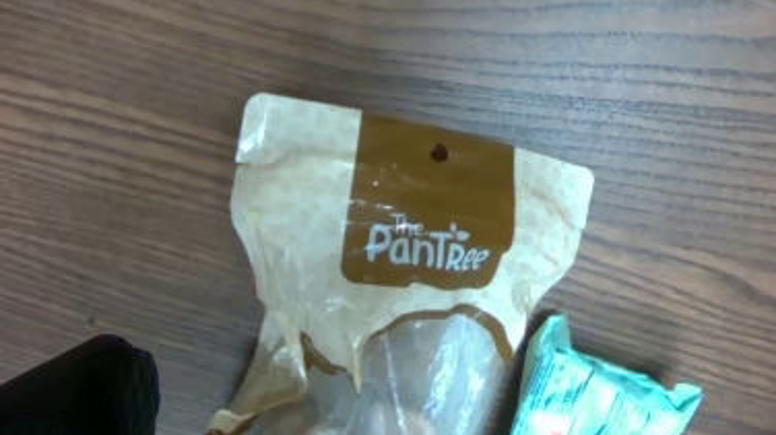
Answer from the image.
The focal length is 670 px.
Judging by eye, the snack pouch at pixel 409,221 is 9.9 in from the camera.
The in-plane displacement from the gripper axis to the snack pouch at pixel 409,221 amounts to 0.8 in left and 2.6 in down.
